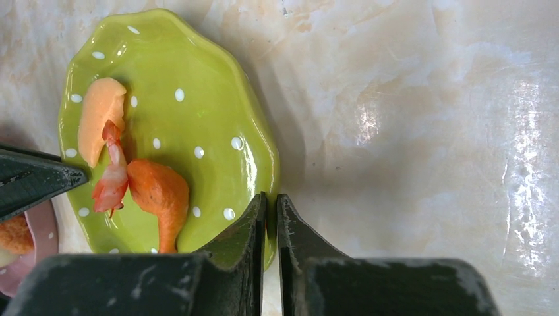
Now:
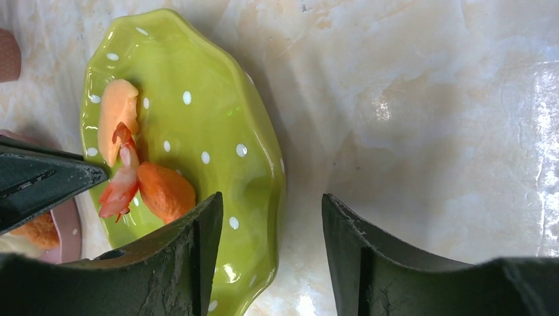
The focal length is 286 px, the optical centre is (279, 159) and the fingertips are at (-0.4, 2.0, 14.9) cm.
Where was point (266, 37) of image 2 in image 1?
[248, 38]
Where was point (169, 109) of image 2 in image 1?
[160, 107]
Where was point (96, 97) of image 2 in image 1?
[77, 97]
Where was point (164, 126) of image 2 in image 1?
[154, 124]
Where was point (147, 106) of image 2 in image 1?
[135, 105]
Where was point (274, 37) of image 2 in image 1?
[256, 39]
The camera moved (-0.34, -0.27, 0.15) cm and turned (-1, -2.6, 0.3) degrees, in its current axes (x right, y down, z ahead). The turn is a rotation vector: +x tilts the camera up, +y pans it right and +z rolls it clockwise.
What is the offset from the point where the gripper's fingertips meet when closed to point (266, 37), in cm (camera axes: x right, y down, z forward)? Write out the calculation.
Same point in image 1: (248, 38)
Lens distortion: small
With the camera's turn undone = (248, 38) rotated by (1, 2.6, -0.3) degrees = (260, 33)
Disparity in x = 260 - 266 = -6 px, too small to triangulate
Estimated depth: about 15.2 cm
Right of the camera = (x - centre x) * depth / focal length = (266 - 279) * 15.2 / 286 = -0.7 cm
Down from the camera = (y - centre y) * depth / focal length = (37 - 159) * 15.2 / 286 = -6.5 cm
From the fingertips = (right, down, depth) - fingertips = (-0.7, -6.5, 15.2) - (-0.4, 2.0, 14.9) = (-0.3, -8.5, 0.3) cm
Would closing now pinch that exact spot? no
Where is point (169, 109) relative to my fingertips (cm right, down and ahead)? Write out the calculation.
Same point in image 1: (160, 107)
Lens distortion: small
With the camera's turn undone = (160, 107) rotated by (1, 2.6, -0.3) degrees = (174, 103)
Disparity in y = 103 - 109 = -6 px, too small to triangulate
Estimated depth: about 18.1 cm
Right of the camera = (x - centre x) * depth / focal length = (169 - 279) * 18.1 / 286 = -7.0 cm
Down from the camera = (y - centre y) * depth / focal length = (109 - 159) * 18.1 / 286 = -3.2 cm
From the fingertips = (right, down, depth) - fingertips = (-7.0, -3.2, 18.1) - (-0.4, 2.0, 14.9) = (-6.6, -5.2, 3.2) cm
Would closing now pinch that exact spot? no
